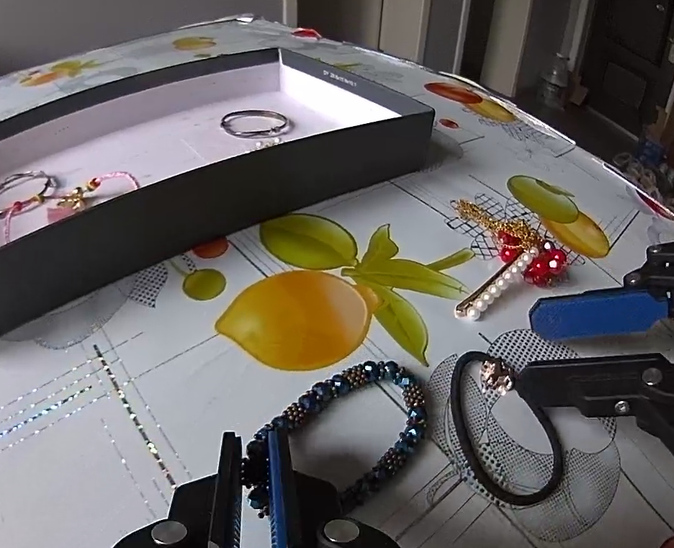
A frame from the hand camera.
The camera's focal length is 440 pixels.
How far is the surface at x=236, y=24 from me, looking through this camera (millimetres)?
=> 618
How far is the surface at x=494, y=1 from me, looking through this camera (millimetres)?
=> 2689
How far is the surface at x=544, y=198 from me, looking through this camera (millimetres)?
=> 280
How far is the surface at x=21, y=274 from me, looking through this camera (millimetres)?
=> 142
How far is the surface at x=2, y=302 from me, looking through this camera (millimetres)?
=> 141
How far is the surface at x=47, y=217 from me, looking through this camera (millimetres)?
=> 196
